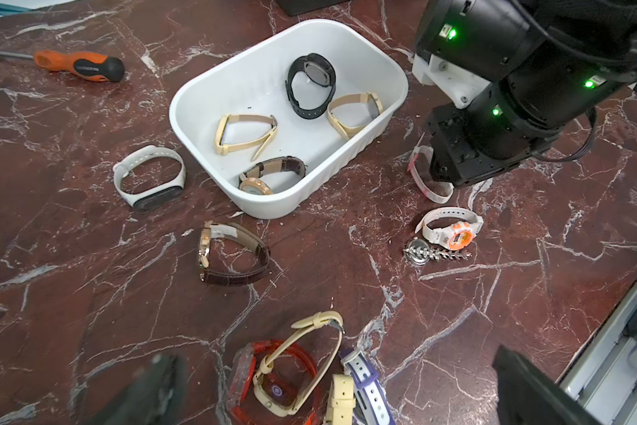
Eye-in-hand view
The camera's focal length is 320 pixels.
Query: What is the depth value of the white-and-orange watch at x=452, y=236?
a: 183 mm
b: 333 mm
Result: b
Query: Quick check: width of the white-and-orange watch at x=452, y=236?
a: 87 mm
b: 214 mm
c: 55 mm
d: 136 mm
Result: c
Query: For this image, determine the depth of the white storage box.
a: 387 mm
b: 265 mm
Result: a
